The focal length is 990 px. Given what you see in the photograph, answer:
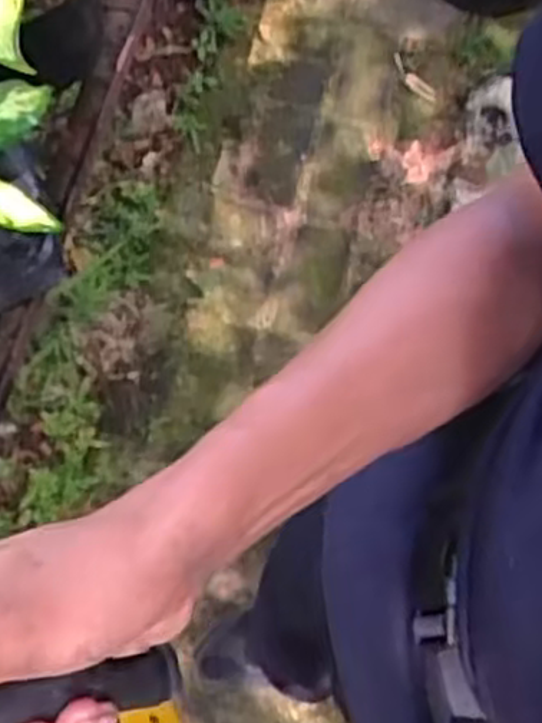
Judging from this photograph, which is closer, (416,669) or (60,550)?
(60,550)

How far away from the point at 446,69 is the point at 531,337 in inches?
58.94

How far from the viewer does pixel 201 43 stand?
69.37 inches

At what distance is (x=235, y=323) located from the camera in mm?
1590

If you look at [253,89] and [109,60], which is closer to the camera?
[109,60]

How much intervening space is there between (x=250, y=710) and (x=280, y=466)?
3.529 ft

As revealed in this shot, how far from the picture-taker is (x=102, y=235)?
1.587 meters

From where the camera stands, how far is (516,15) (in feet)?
6.213

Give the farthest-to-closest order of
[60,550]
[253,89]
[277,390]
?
[253,89] → [277,390] → [60,550]

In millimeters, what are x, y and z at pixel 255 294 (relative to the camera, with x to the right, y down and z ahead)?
(-25, -110, 1607)

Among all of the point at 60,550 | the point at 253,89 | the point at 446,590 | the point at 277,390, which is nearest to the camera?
the point at 60,550

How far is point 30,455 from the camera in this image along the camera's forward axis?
1453 millimetres

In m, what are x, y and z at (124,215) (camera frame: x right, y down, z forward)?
(-0.241, -0.239, 1.606)

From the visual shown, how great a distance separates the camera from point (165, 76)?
1.749 m

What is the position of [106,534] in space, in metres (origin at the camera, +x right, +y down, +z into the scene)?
(-0.055, 0.057, 0.338)

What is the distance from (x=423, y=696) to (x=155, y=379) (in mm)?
1098

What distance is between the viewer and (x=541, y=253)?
0.438 m

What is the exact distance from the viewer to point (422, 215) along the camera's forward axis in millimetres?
1665

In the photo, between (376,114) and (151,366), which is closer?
(151,366)

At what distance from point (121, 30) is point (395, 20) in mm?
957

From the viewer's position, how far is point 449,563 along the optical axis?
439 millimetres

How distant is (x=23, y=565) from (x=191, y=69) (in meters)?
1.543

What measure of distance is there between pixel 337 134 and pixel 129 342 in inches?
21.35
